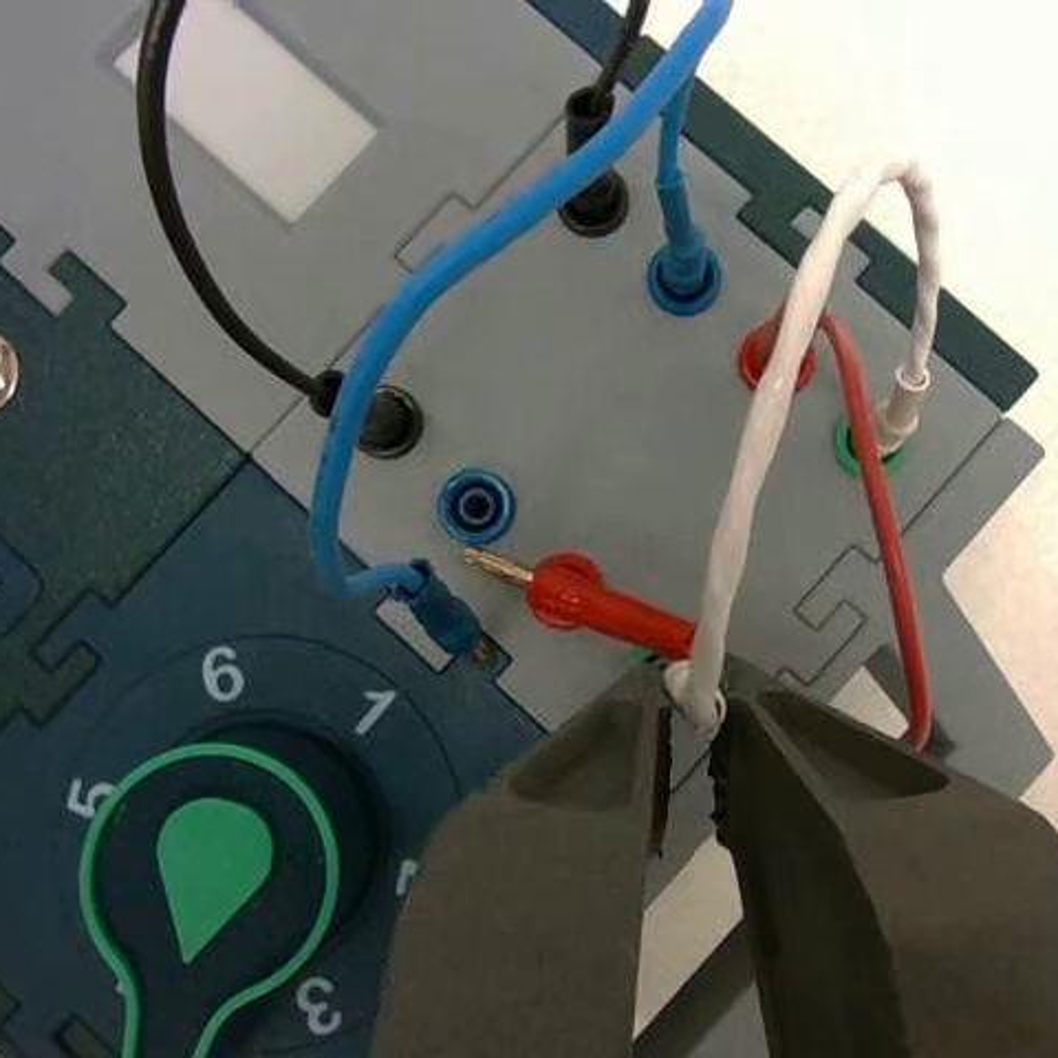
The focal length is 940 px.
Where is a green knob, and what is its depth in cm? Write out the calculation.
Location: (217, 873)
Edge pixels: (89, 931), (335, 861)
Span in pixels = √((335 − 89)² + (931 − 861)²) = 256 px
Real span ≈ 4.0 cm
Distance from the camera = focal length × real span / span in pixels = 940 × 4.0 / 256 = 14.7 cm
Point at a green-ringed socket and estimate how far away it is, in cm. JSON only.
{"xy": [849, 455], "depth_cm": 16.9}
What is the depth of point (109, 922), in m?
0.148
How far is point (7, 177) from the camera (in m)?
0.178
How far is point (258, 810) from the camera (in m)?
0.149
